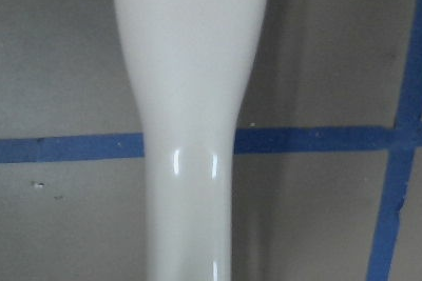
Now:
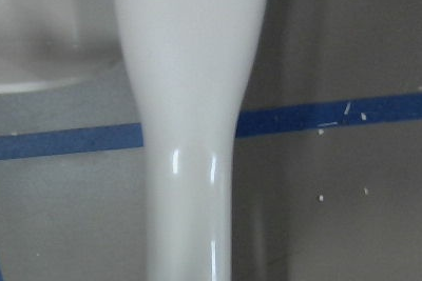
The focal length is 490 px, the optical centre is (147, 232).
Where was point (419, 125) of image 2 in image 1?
[253, 159]
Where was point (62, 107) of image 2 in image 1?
out of view
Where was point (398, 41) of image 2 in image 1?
hidden
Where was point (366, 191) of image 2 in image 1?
hidden
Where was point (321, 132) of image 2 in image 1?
hidden
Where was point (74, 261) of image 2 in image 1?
out of view
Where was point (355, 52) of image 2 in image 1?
hidden
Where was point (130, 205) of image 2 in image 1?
out of view
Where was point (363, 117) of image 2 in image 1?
hidden
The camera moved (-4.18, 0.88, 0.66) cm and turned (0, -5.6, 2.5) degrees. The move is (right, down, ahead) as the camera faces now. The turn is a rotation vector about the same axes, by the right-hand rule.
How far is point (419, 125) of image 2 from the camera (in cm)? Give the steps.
Same point in image 1: (253, 159)
Lens distortion: small
Corrected for the turn = (253, 159) rotated by (0, 5.6, -2.5) degrees = (301, 151)
Disparity in x = 301 - 419 = -118 px
Pixels from centre = 301 - 147 = 154 px
Depth = (focal length · move right - pixels from centre · move ahead) / disparity = (490 · (-4.18) - 154 · 0.66) / (-118) = (-2048.2 - 101.64) / (-118) = -2149.84 / (-118) = 18.2 cm
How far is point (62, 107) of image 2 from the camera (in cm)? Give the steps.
Same point in image 1: out of view, so can't triangulate
Estimated depth ≈ 18.9 cm
